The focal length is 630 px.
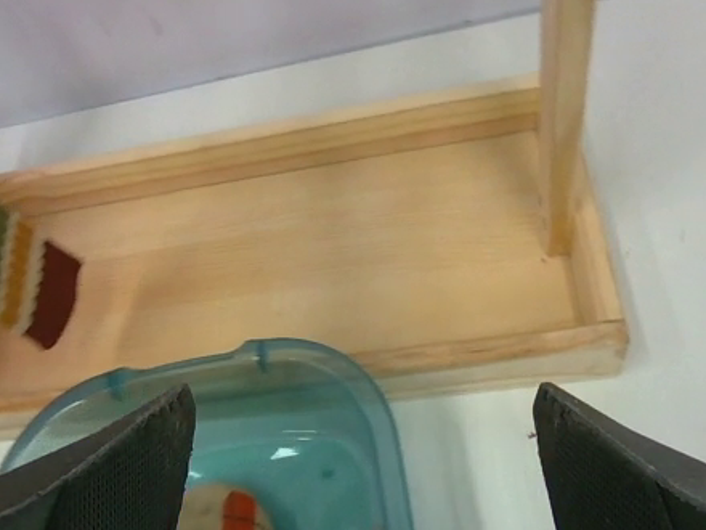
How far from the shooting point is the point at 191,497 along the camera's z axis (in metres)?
0.403

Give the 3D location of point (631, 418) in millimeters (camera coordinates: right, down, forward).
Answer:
(176, 97, 385)

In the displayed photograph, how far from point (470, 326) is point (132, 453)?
1.153 ft

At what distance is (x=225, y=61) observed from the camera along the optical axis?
0.670 metres

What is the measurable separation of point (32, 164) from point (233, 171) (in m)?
0.250

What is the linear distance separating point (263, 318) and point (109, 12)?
14.05 inches

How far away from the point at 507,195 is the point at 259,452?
0.270 meters

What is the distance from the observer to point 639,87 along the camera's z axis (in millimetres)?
528

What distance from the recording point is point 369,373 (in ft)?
1.283

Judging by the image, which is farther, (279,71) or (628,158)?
(279,71)

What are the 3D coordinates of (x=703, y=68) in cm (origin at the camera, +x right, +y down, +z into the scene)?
(29.2, -16.3, 52.4)

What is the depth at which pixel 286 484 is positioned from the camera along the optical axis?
41.5cm

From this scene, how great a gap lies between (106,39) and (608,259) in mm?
530

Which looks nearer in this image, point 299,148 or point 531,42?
point 299,148

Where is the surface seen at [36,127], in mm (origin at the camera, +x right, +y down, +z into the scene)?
(-342, -147, 695)

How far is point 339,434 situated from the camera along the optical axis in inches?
16.60

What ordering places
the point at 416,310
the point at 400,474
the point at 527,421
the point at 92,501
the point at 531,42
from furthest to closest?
the point at 531,42
the point at 416,310
the point at 527,421
the point at 400,474
the point at 92,501

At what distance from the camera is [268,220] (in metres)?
0.537

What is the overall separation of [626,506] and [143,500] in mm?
85

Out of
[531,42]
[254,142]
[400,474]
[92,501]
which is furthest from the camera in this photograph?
[531,42]

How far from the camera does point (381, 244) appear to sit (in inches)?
19.52

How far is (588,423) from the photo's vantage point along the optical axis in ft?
0.369

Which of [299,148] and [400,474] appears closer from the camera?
[400,474]
